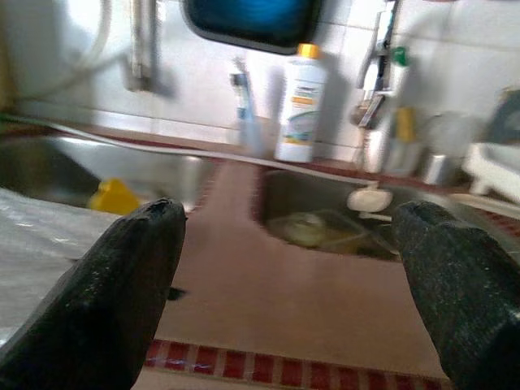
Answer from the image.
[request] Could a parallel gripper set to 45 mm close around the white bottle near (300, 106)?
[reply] no
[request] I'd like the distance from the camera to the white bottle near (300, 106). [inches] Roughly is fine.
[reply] 24 in
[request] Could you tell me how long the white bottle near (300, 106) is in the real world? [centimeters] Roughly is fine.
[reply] 22 cm
